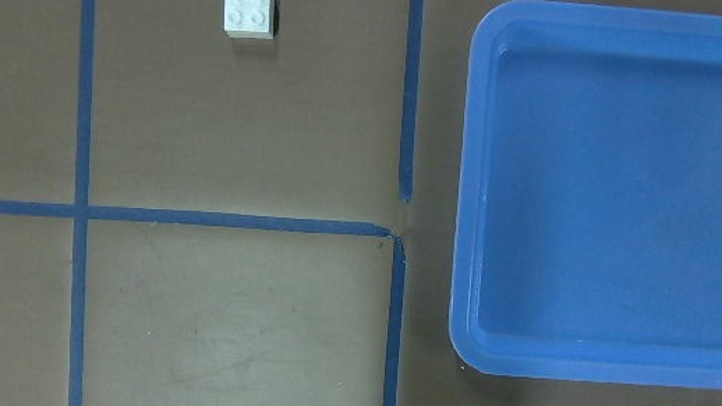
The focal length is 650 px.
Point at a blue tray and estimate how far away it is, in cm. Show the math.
Position in the image: (647, 173)
Edges: (640, 382), (664, 13)
Size in the image = sqrt((664 - 640)^2 + (382 - 13)^2) = 370 px
Physical size: about 26.1 cm
Depth = focal length * physical size / size in the image = 650 * 26.1 / 370 = 45.9 cm
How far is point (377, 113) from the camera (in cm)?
48.2
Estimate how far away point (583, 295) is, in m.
0.493
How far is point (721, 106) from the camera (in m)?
0.485
